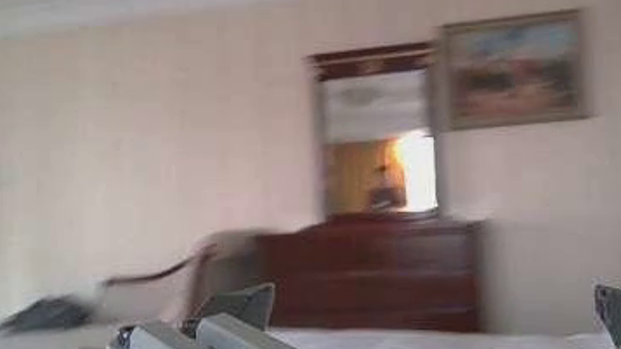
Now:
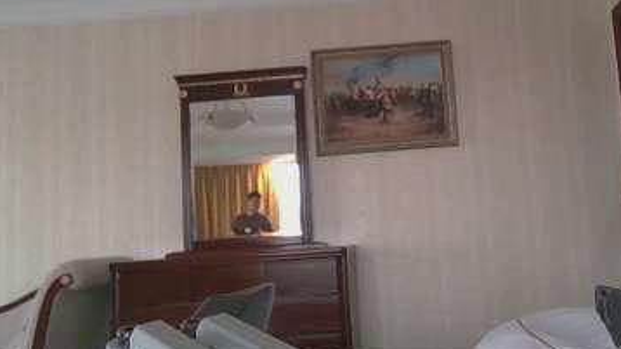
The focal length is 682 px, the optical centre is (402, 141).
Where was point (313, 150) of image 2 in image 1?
[443, 125]
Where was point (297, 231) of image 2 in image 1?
[430, 206]
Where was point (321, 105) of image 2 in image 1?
[451, 79]
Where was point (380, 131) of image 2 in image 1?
[510, 104]
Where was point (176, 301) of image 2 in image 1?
[314, 272]
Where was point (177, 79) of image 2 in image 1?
[312, 57]
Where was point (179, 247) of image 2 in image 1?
[317, 220]
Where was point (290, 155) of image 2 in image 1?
[421, 130]
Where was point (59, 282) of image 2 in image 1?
[209, 251]
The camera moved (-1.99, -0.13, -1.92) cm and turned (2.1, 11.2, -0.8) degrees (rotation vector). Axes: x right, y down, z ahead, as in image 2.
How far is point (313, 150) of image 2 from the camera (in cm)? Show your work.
Same point in image 1: (443, 125)
Lens distortion: small
Corrected for the turn = (443, 125) rotated by (-2.1, -11.2, 0.8) degrees = (309, 150)
Shift in x = 309 - 313 = -4 px, too small to triangulate
Depth: about 370.5 cm
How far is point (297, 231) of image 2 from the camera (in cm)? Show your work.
Same point in image 1: (430, 206)
Lens distortion: small
Corrected for the turn = (430, 206) rotated by (-2.1, -11.2, 0.8) degrees = (295, 232)
Shift in x = 295 - 297 = -2 px, too small to triangulate
Depth: about 362.8 cm
